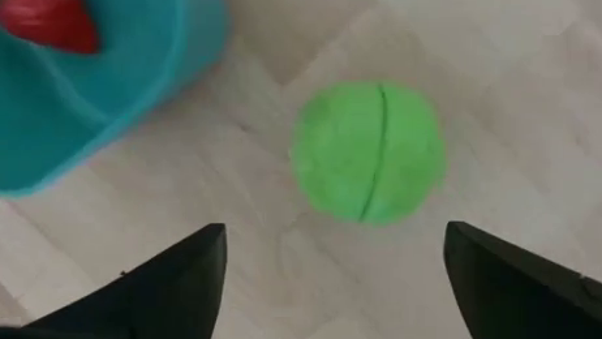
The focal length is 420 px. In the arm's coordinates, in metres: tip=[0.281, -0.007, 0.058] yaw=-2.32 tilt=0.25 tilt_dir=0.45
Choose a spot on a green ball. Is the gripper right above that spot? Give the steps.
Green ball: pixel (368, 151)
Going straight down, the gripper lands at: (343, 206)
Gap right in the image: about 0.007 m
Gap up in the image: about 0.017 m
Image right, in the arm's axes = (cos(yaw), sin(yaw)) = (cos(-2.32), sin(-2.32)) = (-0.681, -0.732)
Image up, in the arm's axes = (-sin(yaw), cos(yaw)) = (0.732, -0.681)
Move = gap right * image right + gap up * image up = 0.007 * (-0.681, -0.732) + 0.017 * (0.732, -0.681) = (0.008, -0.017) m
Goal = tip + move = (0.281, -0.007) + (0.008, -0.017) = (0.289, -0.024) m
Distance to move = sqrt(0.008^2 + (-0.017)^2) = 0.019 m
Lined up (within 0.02 m)? 0.019 < 0.02, so yes
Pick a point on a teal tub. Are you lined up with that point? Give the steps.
Teal tub: pixel (30, 86)
Going straight down, the gripper lands at: (343, 206)
Gap right in the image: about -0.131 m
Gap up in the image: about 0.032 m
Image right, in the arm's axes = (cos(yaw), sin(yaw)) = (cos(-2.32), sin(-2.32)) = (-0.681, -0.732)
Image up, in the arm's axes = (-sin(yaw), cos(yaw)) = (0.732, -0.681)
Move = gap right * image right + gap up * image up = -0.131 * (-0.681, -0.732) + 0.032 * (0.732, -0.681) = (0.113, 0.074) m
Goal = tip + move = (0.281, -0.007) + (0.113, 0.074) = (0.394, 0.067) m
Distance to move = sqrt(0.113^2 + 0.074^2) = 0.135 m
Lined up (within 0.02 m)? 0.135 >= 0.02, so no
